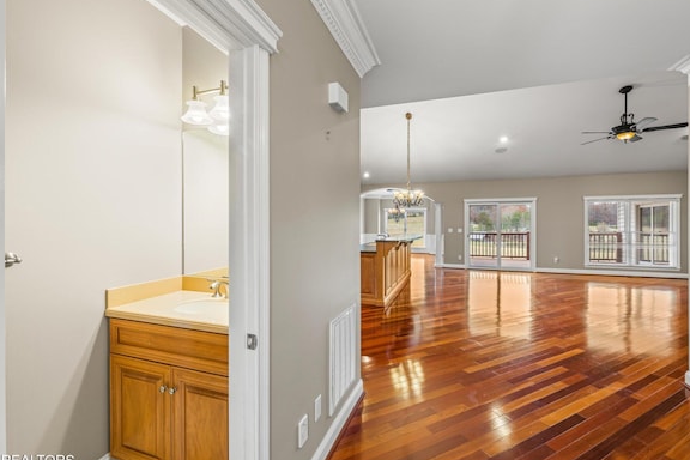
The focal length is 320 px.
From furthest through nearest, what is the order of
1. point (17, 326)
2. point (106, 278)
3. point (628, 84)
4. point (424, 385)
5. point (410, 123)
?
point (410, 123)
point (628, 84)
point (424, 385)
point (106, 278)
point (17, 326)

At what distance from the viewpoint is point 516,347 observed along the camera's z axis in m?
3.42

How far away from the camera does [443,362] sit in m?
3.08

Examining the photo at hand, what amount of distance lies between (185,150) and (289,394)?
5.63 ft

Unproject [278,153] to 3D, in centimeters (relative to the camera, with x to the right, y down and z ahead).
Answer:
(-28, -32, 136)

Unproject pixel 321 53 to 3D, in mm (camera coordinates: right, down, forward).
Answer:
(-125, -969, 1771)

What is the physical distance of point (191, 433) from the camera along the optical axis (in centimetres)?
156

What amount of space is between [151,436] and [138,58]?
6.93 ft

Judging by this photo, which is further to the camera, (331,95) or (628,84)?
(628,84)

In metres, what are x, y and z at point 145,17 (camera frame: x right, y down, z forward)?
(-1.22, -1.30, 1.99)

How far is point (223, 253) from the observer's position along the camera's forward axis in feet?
7.81

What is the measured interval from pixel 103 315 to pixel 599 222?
33.0 feet

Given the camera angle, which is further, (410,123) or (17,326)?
(410,123)

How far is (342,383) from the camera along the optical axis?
2110 mm

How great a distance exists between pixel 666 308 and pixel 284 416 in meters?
6.26

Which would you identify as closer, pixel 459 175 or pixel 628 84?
pixel 628 84

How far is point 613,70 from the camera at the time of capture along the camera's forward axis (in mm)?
2439

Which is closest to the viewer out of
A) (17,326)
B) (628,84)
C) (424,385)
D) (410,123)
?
(17,326)

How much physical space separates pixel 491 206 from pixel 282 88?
8.84 m

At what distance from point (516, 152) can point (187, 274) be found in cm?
751

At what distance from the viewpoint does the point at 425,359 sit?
3.14 metres

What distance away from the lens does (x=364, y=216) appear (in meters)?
14.1

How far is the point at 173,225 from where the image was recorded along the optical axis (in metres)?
2.18
